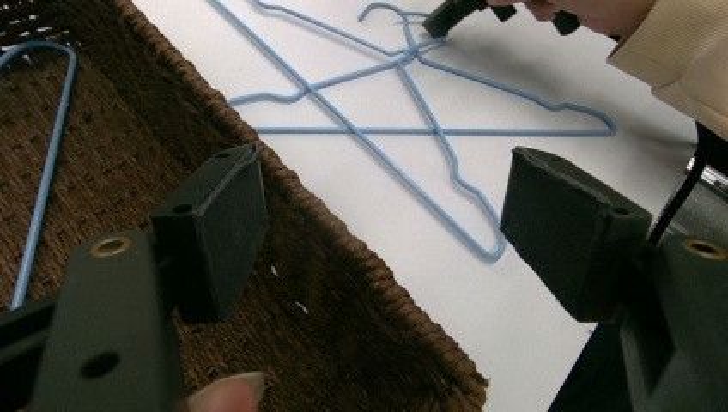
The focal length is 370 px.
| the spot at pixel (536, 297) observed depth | 27 centimetres |
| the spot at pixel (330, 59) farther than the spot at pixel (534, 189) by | 27 centimetres |
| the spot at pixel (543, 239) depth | 10 centimetres |
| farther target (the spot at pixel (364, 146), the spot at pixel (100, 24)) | The spot at pixel (364, 146) |
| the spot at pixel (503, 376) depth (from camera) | 23 centimetres |
